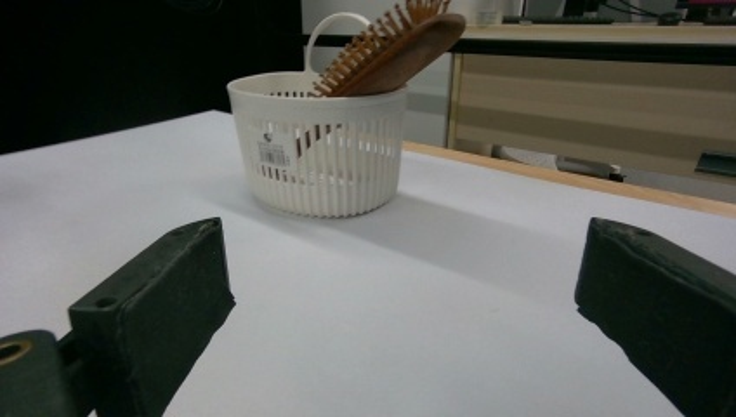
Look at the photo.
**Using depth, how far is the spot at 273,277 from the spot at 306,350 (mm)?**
Best guess: 68 mm.

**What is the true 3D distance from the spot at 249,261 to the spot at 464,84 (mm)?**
They're about 1354 mm apart.

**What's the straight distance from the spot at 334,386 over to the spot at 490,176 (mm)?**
Around 296 mm, point to point.

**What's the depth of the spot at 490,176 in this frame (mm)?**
That's 402 mm.

